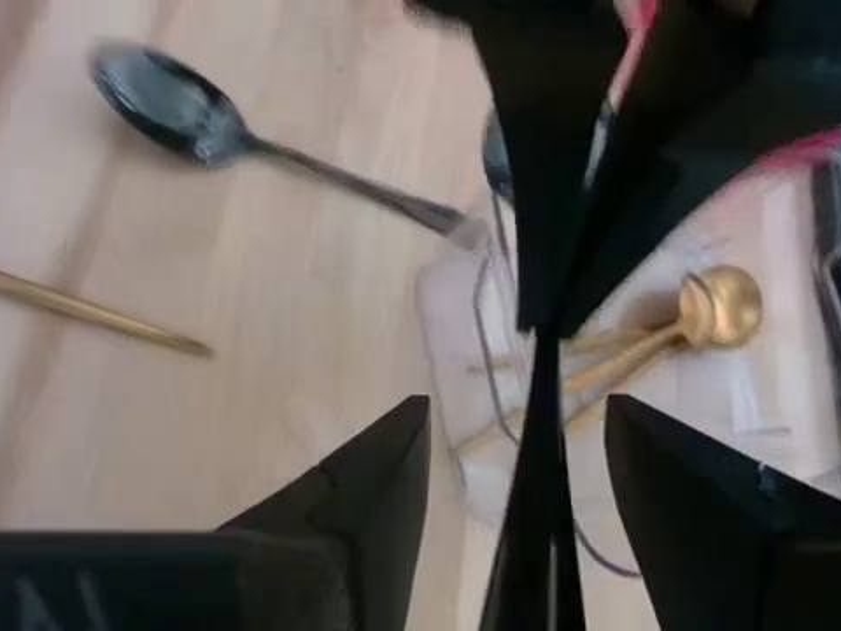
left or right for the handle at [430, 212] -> In this image, the handle at [430, 212] sits on the gripper's left.
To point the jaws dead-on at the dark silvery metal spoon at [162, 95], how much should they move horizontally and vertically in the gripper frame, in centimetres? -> The alignment correction needed for the dark silvery metal spoon at [162, 95] in the gripper frame is 13.9 centimetres to the left and 6.1 centimetres up.
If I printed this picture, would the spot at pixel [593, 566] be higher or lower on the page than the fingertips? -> The spot at pixel [593, 566] is lower in the picture.
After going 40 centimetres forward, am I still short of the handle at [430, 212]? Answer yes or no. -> No
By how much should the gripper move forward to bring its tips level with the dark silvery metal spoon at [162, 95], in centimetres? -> Along the tool axis, the dark silvery metal spoon at [162, 95] sits beyond the tool tip by 16.2 centimetres.
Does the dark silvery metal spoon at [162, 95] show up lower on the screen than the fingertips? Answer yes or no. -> No.
